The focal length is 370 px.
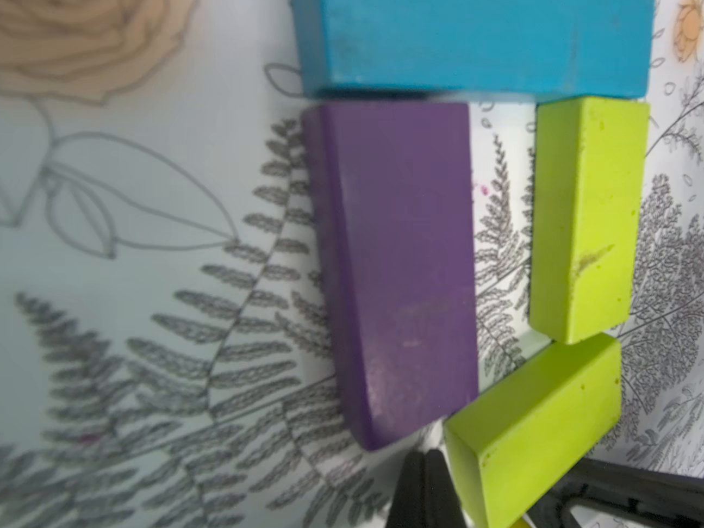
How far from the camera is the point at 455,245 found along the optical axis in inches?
2.74

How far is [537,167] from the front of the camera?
0.300 feet

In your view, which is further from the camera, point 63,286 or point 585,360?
point 585,360

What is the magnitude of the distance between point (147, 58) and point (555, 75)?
0.244ft

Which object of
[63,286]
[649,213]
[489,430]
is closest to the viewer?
[63,286]

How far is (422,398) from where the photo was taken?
73 millimetres

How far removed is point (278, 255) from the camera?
0.238ft

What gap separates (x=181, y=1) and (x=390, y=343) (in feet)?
0.199

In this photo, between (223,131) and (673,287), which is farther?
(673,287)

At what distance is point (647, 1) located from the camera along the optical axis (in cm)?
7.9

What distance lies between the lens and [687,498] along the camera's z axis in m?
0.092

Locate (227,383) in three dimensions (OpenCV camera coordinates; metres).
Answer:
(-0.022, 0.021, 0.074)

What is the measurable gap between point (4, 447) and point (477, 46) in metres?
0.095

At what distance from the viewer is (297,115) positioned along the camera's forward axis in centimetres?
6.9

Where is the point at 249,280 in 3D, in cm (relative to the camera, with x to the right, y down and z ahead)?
(-1.8, 0.3, 7.1)

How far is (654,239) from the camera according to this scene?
0.124 metres

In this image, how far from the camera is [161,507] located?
0.073m

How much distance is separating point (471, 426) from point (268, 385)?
0.052 m

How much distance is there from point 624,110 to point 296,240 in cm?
8.6

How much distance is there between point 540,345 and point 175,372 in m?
0.097

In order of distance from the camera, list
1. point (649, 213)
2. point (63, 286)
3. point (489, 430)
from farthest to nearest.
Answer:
1. point (649, 213)
2. point (489, 430)
3. point (63, 286)

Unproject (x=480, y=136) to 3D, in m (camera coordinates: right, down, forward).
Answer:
(0.032, -0.029, 0.085)
